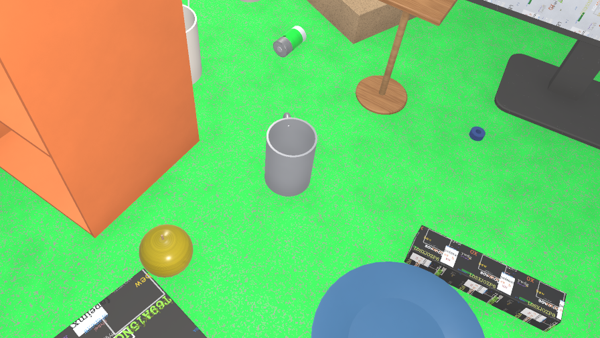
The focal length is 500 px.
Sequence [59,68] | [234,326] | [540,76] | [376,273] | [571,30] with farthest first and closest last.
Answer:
1. [540,76]
2. [571,30]
3. [376,273]
4. [234,326]
5. [59,68]

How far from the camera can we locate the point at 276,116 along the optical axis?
2.814 ft

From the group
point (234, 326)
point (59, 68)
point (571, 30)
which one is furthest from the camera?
point (571, 30)

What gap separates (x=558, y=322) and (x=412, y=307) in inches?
7.17

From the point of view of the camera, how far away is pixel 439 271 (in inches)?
27.20

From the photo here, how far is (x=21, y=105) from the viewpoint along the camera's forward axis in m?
0.59

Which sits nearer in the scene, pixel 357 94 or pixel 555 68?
pixel 357 94

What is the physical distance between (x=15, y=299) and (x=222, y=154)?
0.34 metres

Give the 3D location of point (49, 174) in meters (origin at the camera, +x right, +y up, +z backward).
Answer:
(-0.372, -0.007, -0.748)

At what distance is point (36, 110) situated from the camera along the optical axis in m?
0.50

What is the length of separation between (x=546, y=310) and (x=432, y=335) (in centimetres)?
14.9

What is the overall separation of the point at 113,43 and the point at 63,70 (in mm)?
64

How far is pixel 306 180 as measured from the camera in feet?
2.46

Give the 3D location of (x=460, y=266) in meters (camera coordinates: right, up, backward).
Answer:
(0.215, -0.131, -0.675)

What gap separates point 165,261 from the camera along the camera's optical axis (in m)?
0.63

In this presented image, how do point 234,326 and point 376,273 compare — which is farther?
point 376,273

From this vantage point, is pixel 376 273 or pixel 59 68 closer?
pixel 59 68

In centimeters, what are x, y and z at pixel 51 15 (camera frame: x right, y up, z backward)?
(-22.5, 13.9, -45.4)

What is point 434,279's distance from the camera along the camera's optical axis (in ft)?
2.26

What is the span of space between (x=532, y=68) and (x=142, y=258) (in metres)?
0.79

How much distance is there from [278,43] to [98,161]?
1.412 feet

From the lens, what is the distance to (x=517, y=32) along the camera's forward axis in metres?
1.05

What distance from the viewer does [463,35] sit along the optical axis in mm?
1028
